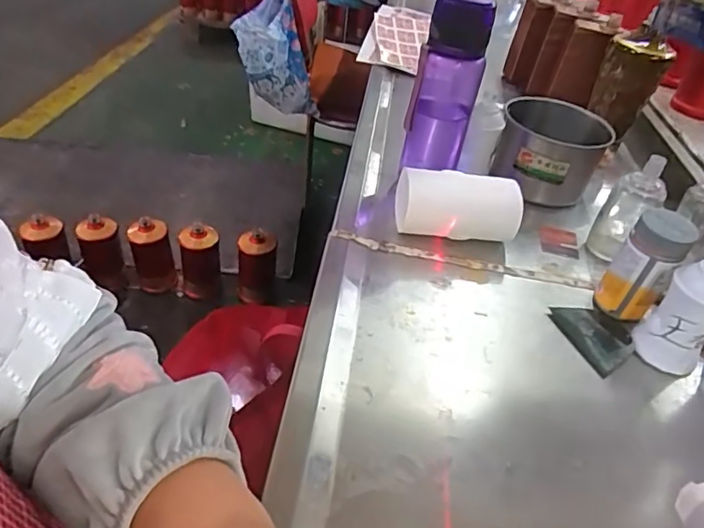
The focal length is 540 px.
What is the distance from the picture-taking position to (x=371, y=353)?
0.47 metres

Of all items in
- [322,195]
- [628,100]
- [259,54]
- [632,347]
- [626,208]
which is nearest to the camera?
[632,347]

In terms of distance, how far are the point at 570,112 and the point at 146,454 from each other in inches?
26.23

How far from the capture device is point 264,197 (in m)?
1.65

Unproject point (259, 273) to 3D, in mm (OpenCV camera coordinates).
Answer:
(-214, 23, 1256)

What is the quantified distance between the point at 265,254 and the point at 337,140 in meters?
1.02

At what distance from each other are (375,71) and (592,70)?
378 millimetres

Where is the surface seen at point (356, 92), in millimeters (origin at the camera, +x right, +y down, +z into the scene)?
(13, -490, 1553)

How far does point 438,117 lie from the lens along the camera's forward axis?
0.63m

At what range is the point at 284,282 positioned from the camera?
4.642 ft

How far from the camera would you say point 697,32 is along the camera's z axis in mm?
388

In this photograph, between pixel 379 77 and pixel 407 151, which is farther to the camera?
pixel 379 77

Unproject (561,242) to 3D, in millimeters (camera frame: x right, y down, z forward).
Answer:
(248, -25, 643)

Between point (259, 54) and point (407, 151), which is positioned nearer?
point (407, 151)

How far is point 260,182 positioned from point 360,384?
140.5 centimetres

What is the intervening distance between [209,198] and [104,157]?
0.55 meters

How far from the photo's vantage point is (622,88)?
2.647ft

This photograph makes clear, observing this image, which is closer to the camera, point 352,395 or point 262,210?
point 352,395

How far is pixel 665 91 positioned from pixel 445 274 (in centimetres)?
73.0

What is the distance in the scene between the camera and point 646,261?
50.1cm

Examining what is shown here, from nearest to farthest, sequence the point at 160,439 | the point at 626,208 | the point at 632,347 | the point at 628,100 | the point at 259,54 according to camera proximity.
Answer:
1. the point at 160,439
2. the point at 632,347
3. the point at 626,208
4. the point at 628,100
5. the point at 259,54

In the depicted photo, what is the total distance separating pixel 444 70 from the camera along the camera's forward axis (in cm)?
60.2

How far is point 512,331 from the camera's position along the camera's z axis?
516 millimetres
